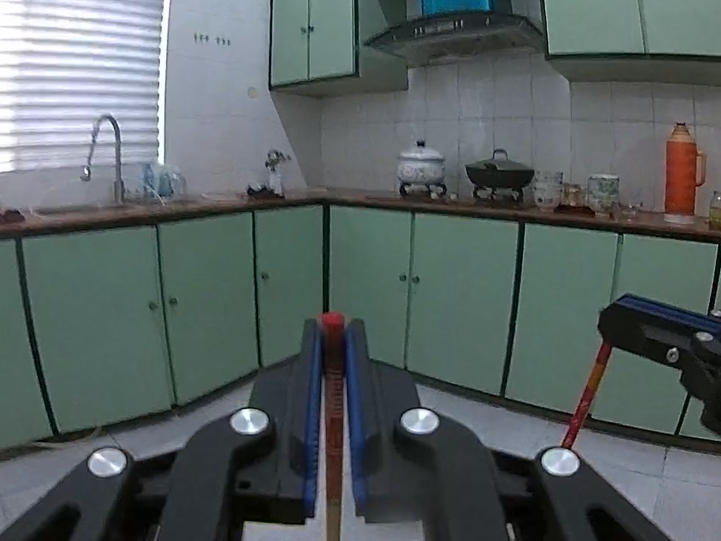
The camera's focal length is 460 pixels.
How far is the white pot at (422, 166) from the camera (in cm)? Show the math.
Actual span ≈ 20.9 cm
Opposite edges: (399, 163), (444, 163)
Apparent span = 444 − 399 = 45 px
Distance = focal length × actual span / apparent span = 460 × 20.9 / 45 = 213.6 cm
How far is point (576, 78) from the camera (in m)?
1.71
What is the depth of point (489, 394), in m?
1.65
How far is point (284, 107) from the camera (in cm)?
260.6
